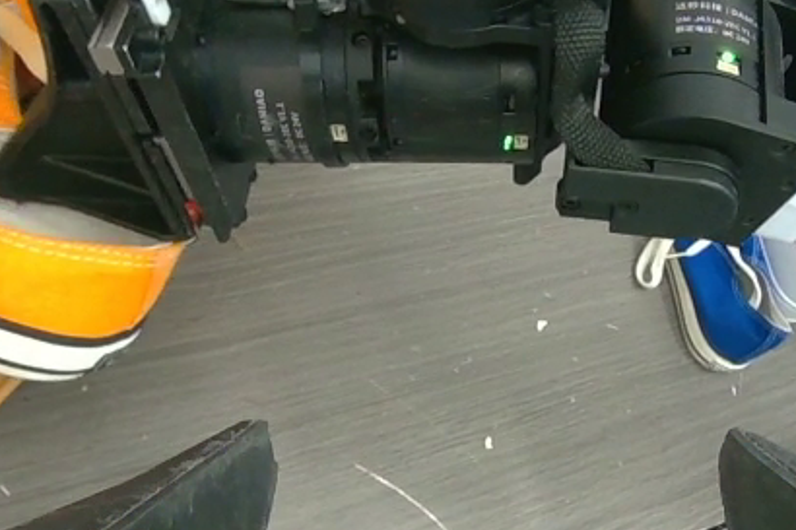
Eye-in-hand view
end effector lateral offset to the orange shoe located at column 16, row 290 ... Left: 7 inches
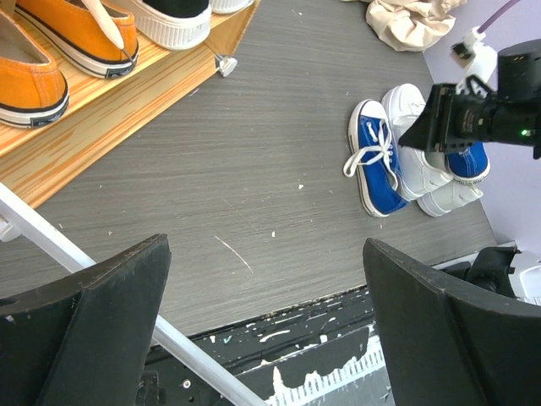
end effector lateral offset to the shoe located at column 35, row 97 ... Left: 7 inches
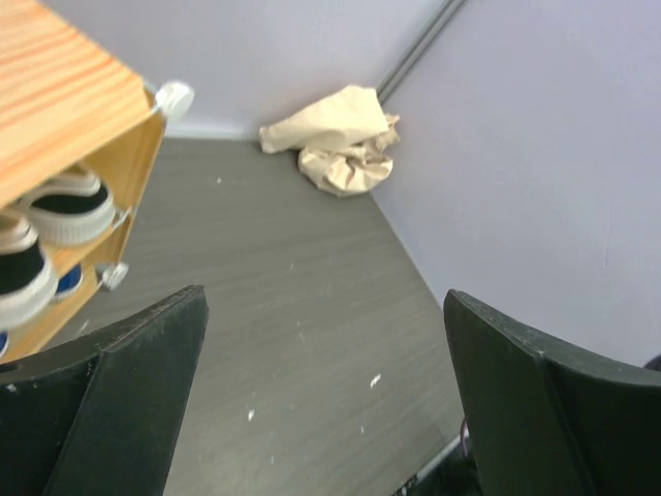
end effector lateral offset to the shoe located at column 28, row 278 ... Left: 9 inches
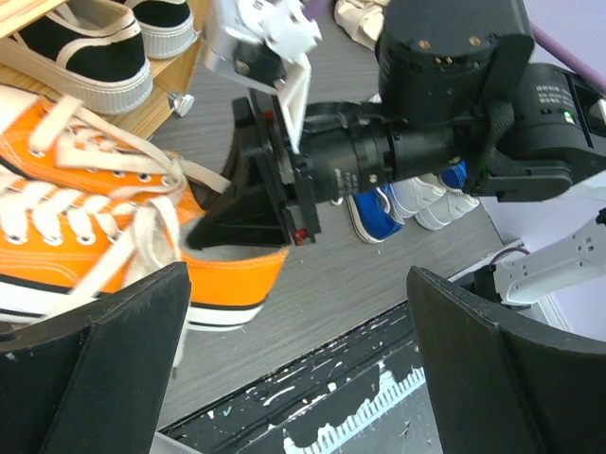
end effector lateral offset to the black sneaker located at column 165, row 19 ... Left: 6 inches
